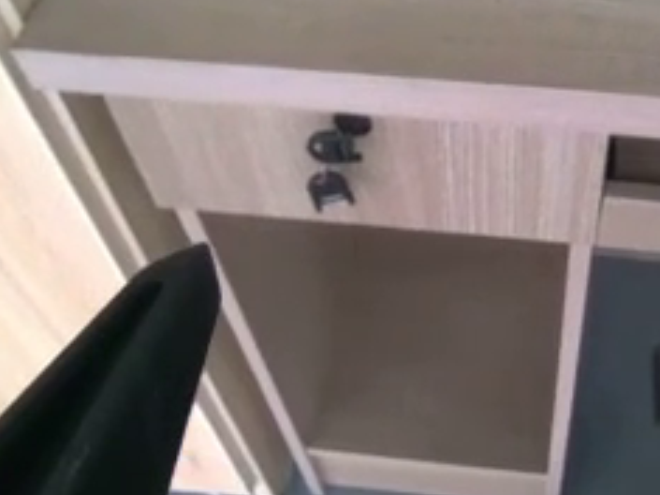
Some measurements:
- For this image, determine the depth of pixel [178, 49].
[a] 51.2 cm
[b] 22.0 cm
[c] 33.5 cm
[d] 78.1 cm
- a
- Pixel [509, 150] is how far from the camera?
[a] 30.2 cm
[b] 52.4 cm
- b
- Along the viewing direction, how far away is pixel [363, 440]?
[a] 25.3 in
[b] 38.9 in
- b
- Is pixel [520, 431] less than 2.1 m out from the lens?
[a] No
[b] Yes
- b
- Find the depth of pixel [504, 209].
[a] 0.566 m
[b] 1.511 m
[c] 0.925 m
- a
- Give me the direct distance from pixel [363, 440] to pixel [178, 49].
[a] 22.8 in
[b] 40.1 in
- a
